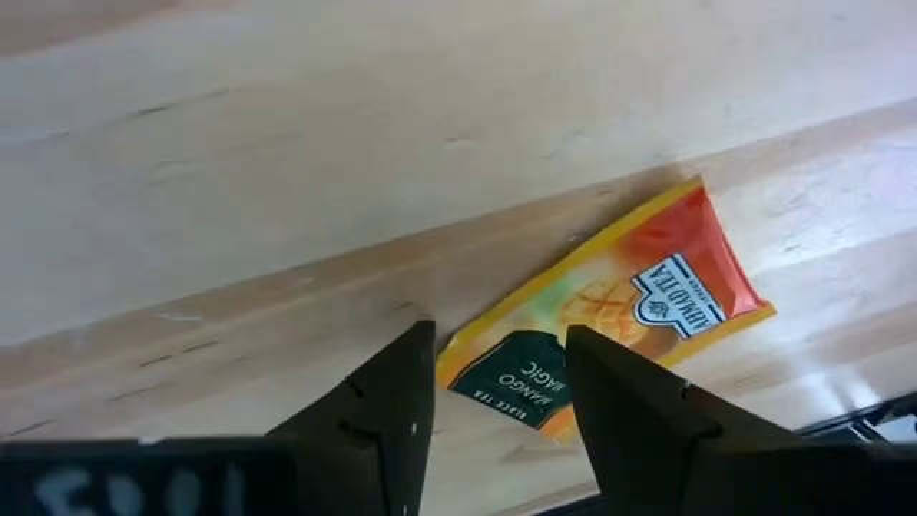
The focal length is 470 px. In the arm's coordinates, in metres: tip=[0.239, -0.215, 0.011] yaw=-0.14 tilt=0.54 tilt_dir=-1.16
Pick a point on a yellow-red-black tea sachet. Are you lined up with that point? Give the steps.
Yellow-red-black tea sachet: pixel (616, 310)
Where the gripper would land: (497, 326)
Gap right in the image: about 0.029 m
Gap up in the image: about 0.001 m
Image right, in the arm's axes = (cos(yaw), sin(yaw)) = (cos(-0.14), sin(-0.14)) = (0.990, -0.140)
Image up, in the arm's axes = (-sin(yaw), cos(yaw)) = (0.140, 0.990)
Move = gap right * image right + gap up * image up = 0.029 * (0.990, -0.140) + 0.001 * (0.140, 0.990) = (0.029, -0.003) m
Goal = tip + move = (0.239, -0.215) + (0.029, -0.003) = (0.268, -0.218) m
Distance to move = sqrt(0.029^2 + (-0.003)^2) = 0.029 m
Lined up (within 0.02 m)? 0.029 >= 0.02, so no
